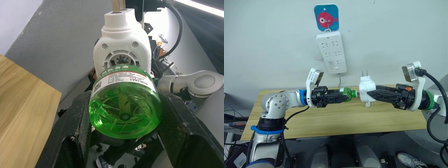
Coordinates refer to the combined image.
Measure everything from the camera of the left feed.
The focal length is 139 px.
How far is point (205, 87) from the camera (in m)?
0.269
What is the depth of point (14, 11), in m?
0.451
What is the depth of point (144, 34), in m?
0.118
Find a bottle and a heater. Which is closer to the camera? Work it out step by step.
Bottle: at (124, 106), depth ≈ 8.0 cm
Heater: at (121, 49), depth ≈ 11.2 cm
Depths: 8.0 < 11.2
Closer to the camera: bottle
